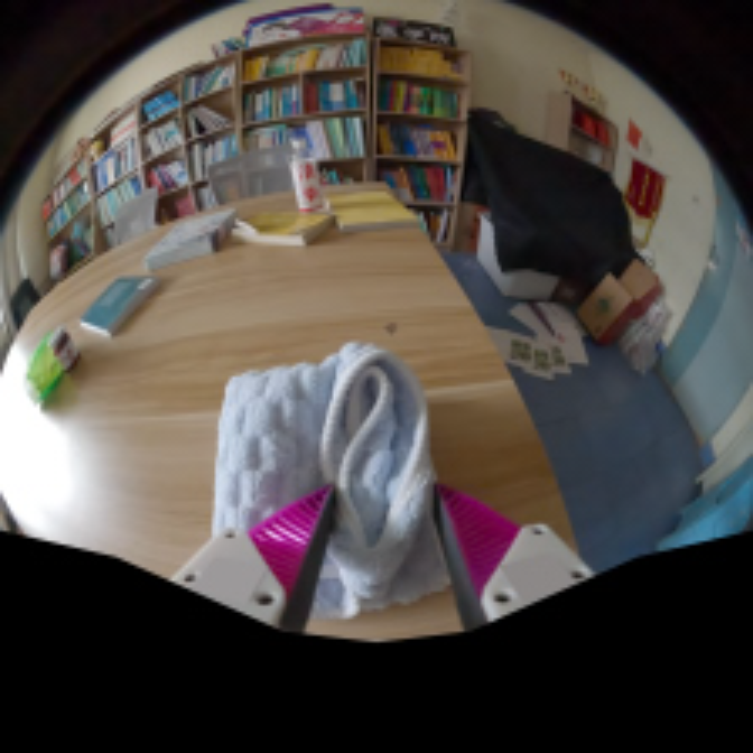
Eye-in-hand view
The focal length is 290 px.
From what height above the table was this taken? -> around 247 mm
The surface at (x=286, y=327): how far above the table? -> around 0 mm
